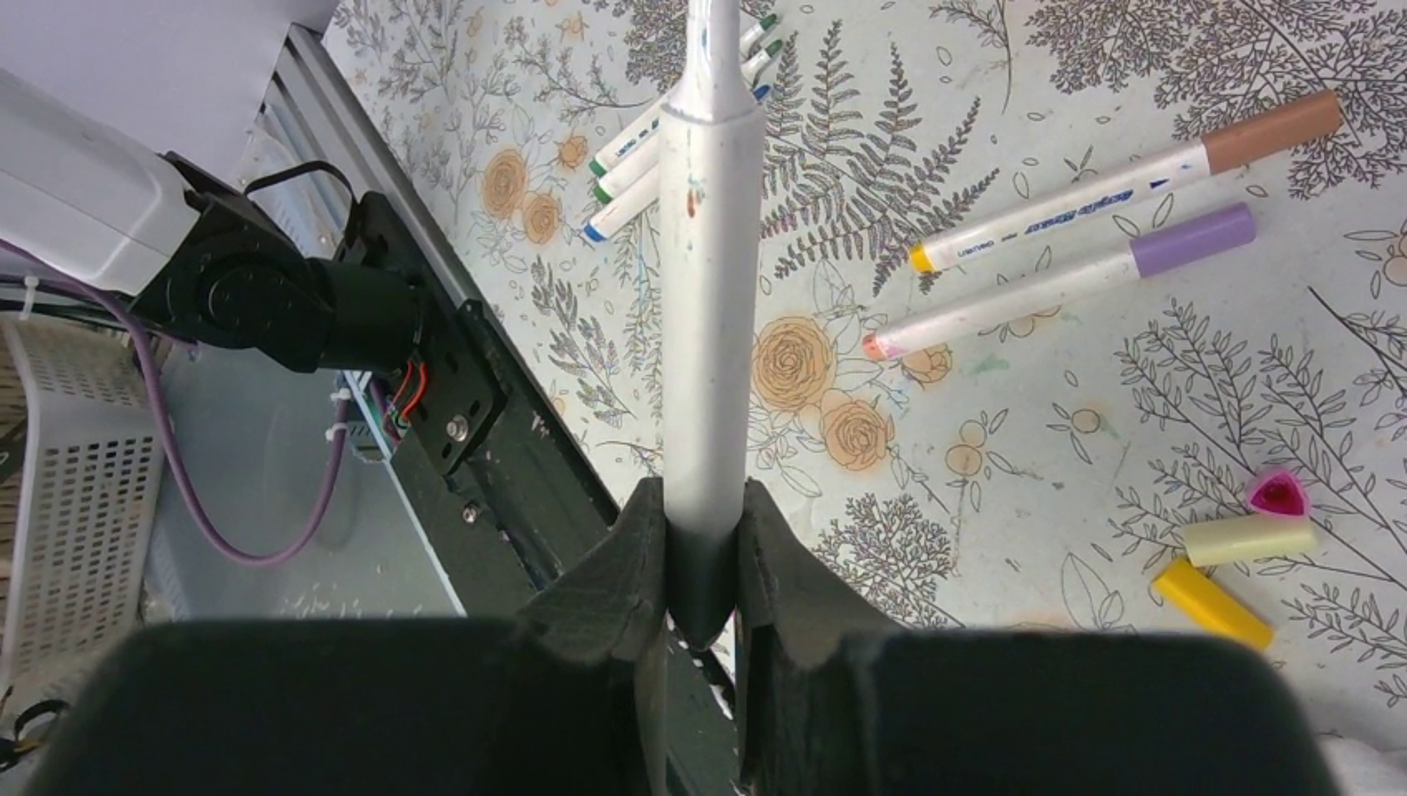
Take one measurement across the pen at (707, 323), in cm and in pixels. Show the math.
True span ≈ 1.2 cm
Opposite edges: (662, 323), (752, 323)
Span in the image = 752 − 662 = 90 px
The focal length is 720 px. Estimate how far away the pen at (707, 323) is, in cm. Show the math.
Distance from the camera = focal length × true span / span in the image = 720 × 1.2 / 90 = 9.6 cm
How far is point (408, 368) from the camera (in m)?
0.43
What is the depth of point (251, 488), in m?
0.58
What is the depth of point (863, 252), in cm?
28.1
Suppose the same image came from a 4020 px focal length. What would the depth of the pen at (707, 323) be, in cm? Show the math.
Distance from the camera = focal length × true span / span in the image = 4020 × 1.2 / 90 = 53.6 cm
